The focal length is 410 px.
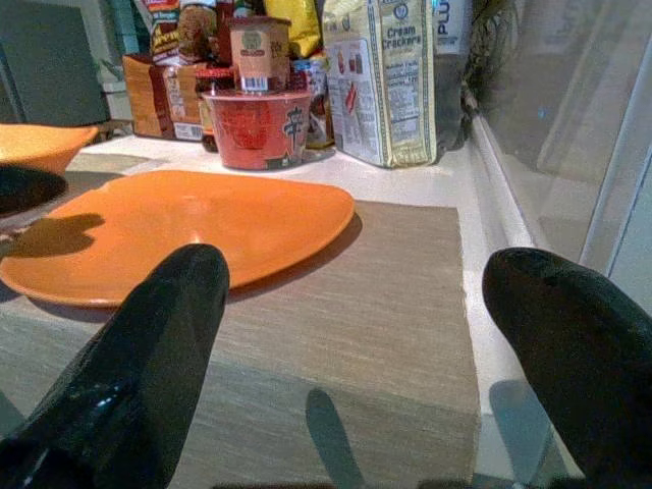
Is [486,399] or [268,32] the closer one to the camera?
[486,399]

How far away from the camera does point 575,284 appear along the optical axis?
0.246 feet

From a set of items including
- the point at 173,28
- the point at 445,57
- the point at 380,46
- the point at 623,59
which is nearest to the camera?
the point at 623,59

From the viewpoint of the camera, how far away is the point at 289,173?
474 mm

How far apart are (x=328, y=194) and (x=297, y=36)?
31.6 cm

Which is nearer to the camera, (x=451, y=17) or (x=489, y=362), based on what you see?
(x=489, y=362)

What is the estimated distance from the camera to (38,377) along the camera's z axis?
232 mm

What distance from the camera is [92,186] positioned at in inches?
17.04

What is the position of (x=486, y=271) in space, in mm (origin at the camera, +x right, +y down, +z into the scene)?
(39, 8, 103)

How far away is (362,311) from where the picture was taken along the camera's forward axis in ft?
0.704

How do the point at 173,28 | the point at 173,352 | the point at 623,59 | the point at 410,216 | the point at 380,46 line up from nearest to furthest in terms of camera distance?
the point at 173,352, the point at 623,59, the point at 410,216, the point at 380,46, the point at 173,28

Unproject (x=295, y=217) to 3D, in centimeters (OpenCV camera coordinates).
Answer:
(-2.5, -1.7, 31.0)

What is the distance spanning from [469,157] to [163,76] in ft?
1.497

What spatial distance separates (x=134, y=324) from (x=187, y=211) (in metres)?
0.289

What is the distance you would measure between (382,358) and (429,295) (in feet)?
0.191

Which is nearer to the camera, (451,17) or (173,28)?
(451,17)

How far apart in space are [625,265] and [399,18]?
37.5 cm

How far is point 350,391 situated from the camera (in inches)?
6.64

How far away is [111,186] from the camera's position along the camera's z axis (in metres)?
0.374

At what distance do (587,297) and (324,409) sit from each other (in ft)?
0.427

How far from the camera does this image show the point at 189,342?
0.078m

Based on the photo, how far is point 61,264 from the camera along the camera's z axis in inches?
9.92

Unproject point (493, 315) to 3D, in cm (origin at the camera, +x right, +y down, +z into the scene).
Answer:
(4.0, 1.8, 10.1)
